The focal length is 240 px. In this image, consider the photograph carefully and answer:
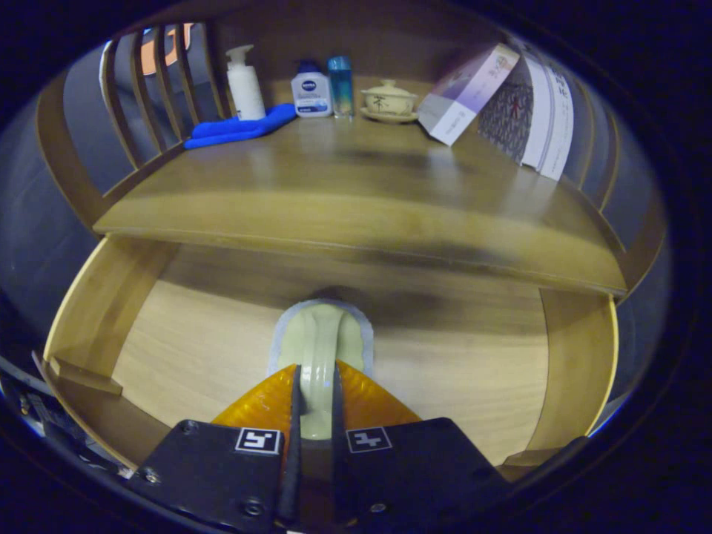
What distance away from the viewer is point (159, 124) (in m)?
0.177

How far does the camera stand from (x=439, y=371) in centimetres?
18.1

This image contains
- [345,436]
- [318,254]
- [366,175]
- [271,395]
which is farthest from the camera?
[366,175]

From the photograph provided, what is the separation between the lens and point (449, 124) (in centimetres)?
20.1

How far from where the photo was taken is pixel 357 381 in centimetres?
10.8

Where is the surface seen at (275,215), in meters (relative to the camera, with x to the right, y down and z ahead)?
(-0.045, -0.034, 0.128)

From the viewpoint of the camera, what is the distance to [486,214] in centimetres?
13.5

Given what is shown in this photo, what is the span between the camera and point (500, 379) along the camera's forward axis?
0.564 ft

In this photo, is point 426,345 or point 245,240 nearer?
point 245,240

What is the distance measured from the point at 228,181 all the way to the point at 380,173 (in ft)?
0.392

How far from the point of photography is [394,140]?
0.729 feet

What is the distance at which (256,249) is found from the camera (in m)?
0.120

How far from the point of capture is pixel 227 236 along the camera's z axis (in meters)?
0.118

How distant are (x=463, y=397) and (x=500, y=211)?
0.174 meters

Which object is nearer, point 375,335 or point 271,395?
point 271,395

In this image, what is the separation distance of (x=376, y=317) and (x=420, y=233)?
0.396ft

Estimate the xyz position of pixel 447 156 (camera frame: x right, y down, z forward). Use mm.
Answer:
(95, -122, 198)

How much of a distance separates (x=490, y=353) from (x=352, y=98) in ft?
1.397

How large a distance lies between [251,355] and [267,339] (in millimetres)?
24

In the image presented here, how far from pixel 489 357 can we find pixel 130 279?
0.397 m

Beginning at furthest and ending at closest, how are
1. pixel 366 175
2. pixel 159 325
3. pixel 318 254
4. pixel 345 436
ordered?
pixel 159 325, pixel 366 175, pixel 318 254, pixel 345 436

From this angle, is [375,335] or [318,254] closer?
[318,254]

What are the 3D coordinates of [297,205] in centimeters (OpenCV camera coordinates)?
(-3.4, -4.3, 13.5)
